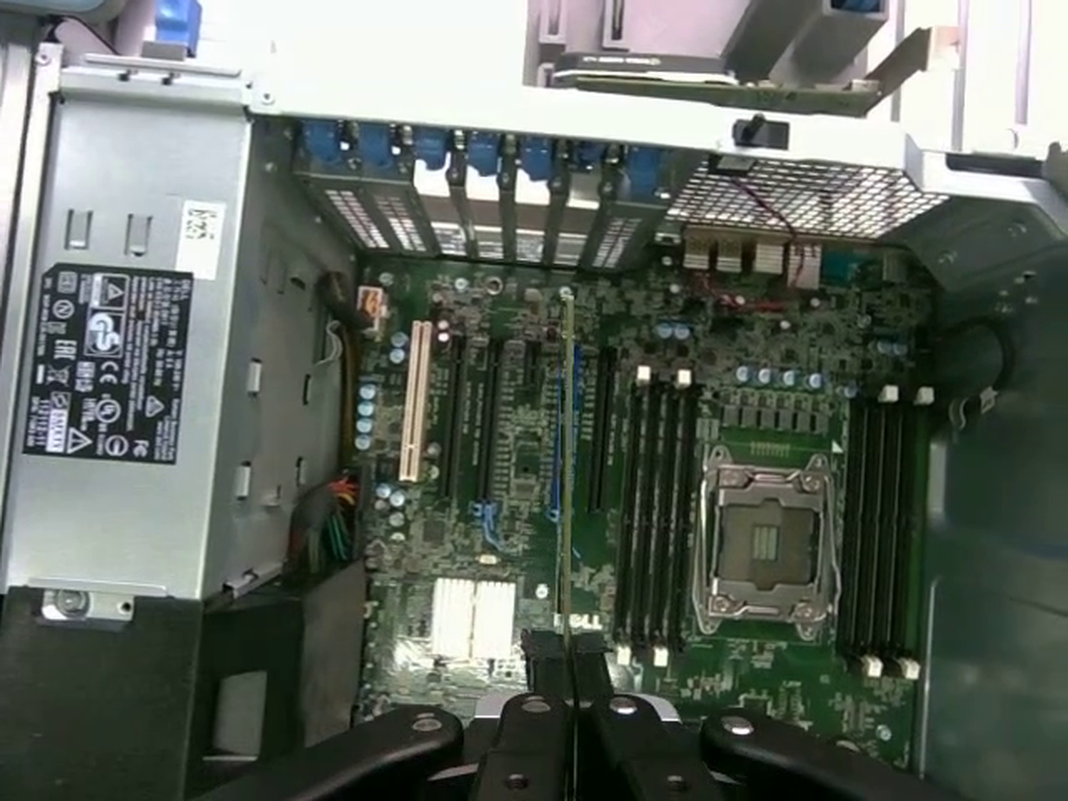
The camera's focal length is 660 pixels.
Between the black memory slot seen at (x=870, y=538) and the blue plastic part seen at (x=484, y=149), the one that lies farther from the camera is the black memory slot.
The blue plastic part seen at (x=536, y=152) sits 24.4 centimeters from the camera.
